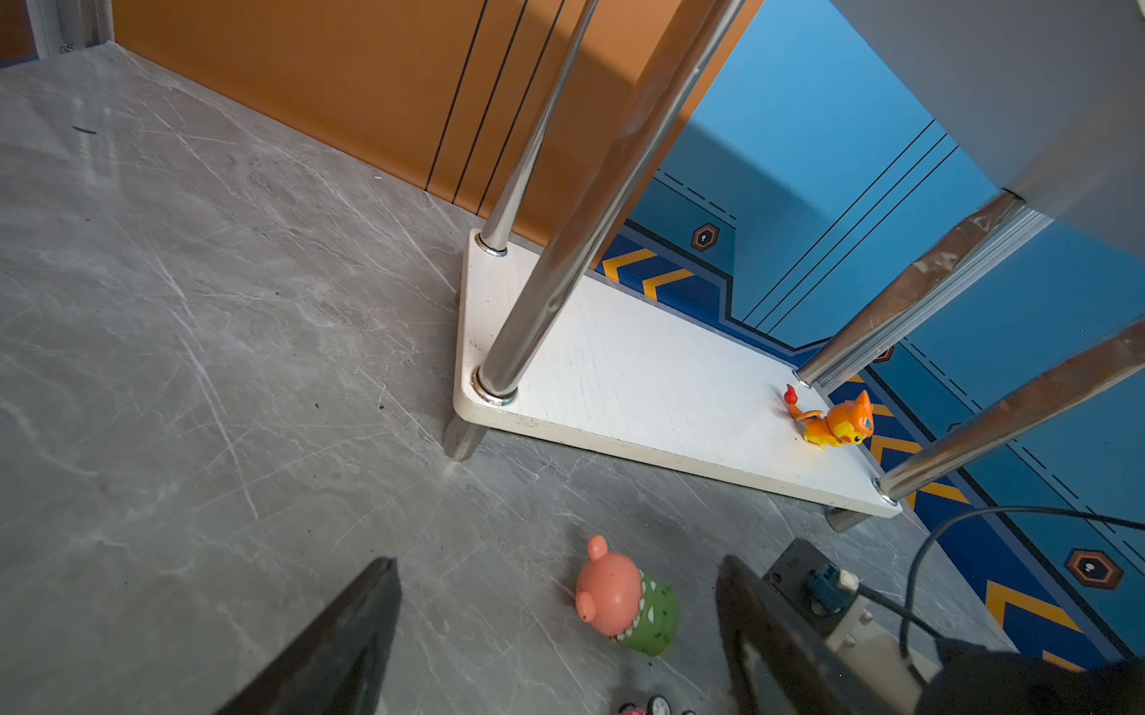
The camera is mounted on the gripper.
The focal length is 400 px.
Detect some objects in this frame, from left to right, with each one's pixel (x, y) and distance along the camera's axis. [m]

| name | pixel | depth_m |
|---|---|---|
| pink and green toy | [638, 612] | 0.229 |
| orange toy figure | [848, 422] | 0.391 |

